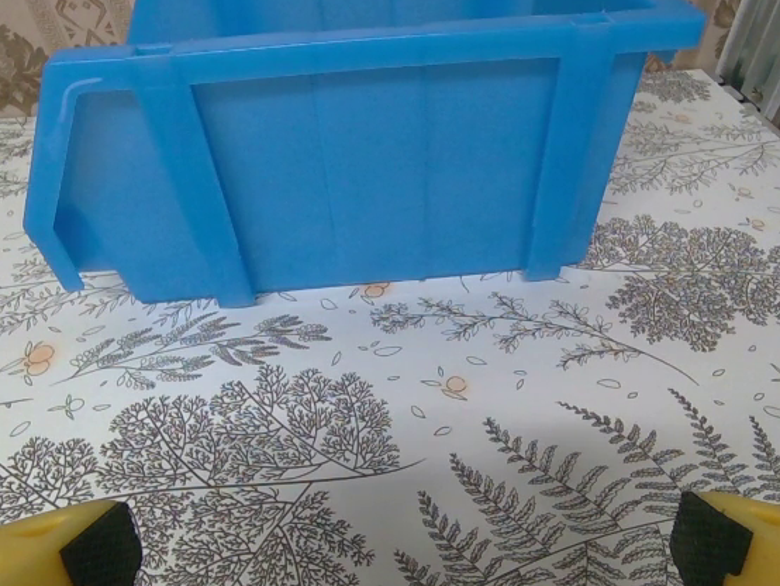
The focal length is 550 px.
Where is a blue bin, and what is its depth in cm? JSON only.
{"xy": [286, 131], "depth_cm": 18.9}
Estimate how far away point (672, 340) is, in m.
0.225
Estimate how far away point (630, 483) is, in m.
0.183
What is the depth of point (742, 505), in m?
0.083
